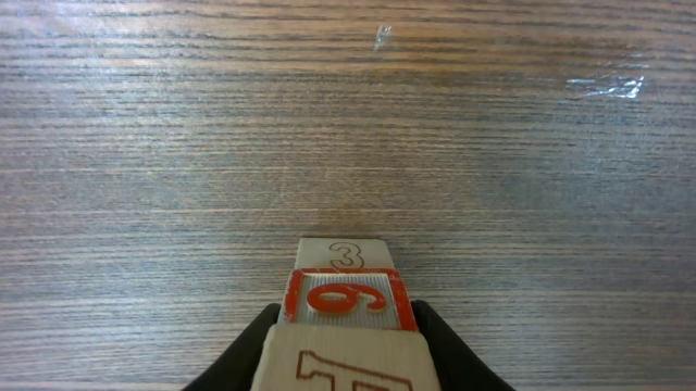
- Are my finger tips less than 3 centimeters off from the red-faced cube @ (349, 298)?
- yes
